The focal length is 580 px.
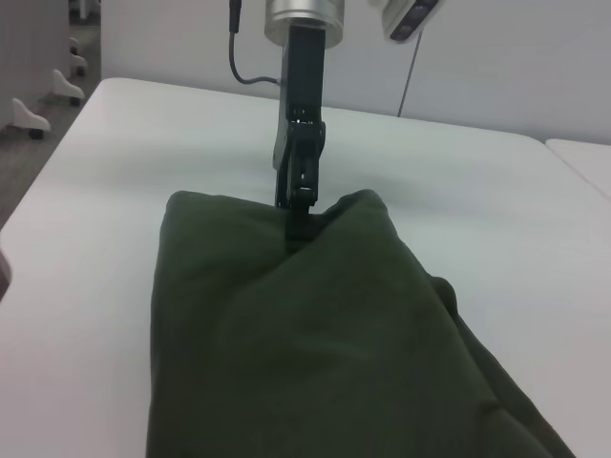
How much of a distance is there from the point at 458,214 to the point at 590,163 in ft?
1.029

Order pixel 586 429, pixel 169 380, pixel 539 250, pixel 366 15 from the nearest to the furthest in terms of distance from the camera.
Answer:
pixel 169 380
pixel 586 429
pixel 539 250
pixel 366 15

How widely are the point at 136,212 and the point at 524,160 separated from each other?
507 mm

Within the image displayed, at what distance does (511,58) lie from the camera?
0.804 metres

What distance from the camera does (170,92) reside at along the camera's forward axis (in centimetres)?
74.1

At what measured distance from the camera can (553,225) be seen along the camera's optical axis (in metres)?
0.591

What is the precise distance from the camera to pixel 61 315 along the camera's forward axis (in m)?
0.353

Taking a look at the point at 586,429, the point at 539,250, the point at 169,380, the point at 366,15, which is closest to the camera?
the point at 169,380

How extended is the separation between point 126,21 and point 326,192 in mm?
365

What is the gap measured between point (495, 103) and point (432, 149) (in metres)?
0.172

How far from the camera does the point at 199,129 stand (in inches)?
25.65

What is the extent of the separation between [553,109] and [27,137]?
2.014 meters

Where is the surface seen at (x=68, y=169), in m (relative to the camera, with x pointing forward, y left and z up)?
(0.514, 0.214, 0.054)

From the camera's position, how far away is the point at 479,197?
0.622 metres

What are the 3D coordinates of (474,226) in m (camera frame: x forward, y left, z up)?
(0.559, -0.157, 0.004)

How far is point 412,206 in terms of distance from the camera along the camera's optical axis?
576 millimetres

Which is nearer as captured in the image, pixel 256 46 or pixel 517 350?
pixel 517 350

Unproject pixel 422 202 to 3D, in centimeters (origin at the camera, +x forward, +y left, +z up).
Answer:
(58.9, -11.3, 2.8)

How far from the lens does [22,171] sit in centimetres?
201.2

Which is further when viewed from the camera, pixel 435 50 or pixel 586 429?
pixel 435 50

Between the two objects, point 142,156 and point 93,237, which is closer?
point 93,237

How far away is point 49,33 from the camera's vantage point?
2.480 m

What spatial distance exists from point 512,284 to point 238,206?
232 mm
